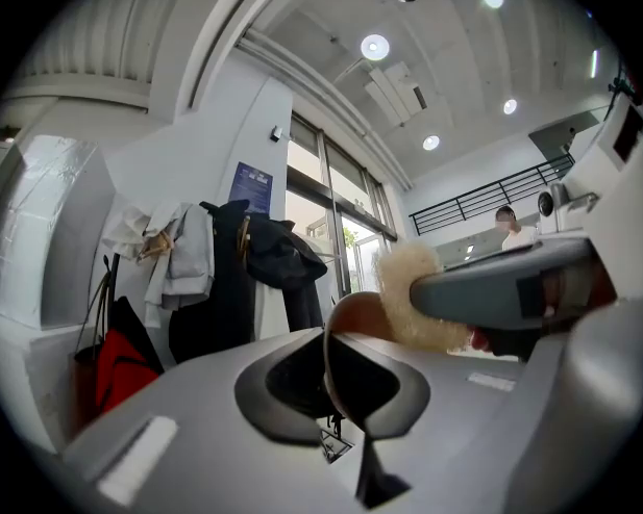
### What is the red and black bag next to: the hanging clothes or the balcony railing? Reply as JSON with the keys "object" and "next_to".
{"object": "red and black bag", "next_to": "hanging clothes"}

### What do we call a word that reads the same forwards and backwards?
A palindrome

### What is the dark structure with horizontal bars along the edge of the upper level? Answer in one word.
Railing

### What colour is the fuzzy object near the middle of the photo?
The fuzzy object is beige.

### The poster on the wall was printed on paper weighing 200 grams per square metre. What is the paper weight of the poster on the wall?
The poster's paper weighs 200 grams per square metre.

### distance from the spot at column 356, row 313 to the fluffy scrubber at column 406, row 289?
~0.049 m

